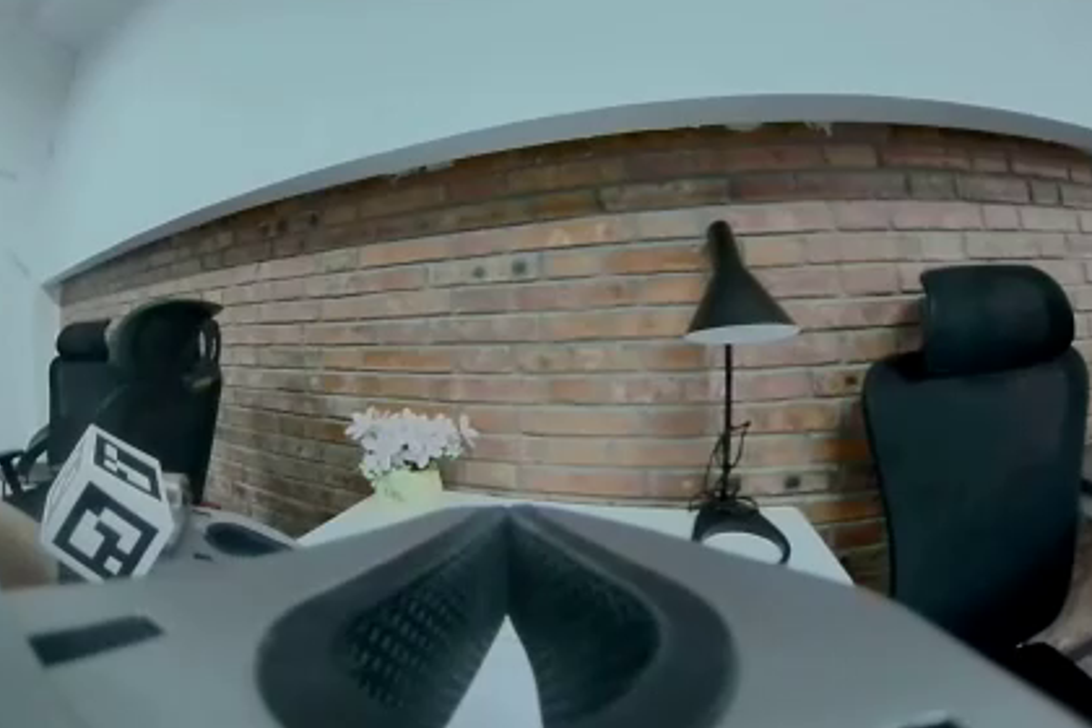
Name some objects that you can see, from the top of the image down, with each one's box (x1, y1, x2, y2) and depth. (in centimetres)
- black desk lamp: [686, 221, 798, 562], 43.1 cm
- black office chair: [96, 299, 224, 502], 61.3 cm
- white flower bouquet: [346, 408, 478, 484], 66.0 cm
- white vase: [374, 468, 445, 507], 67.9 cm

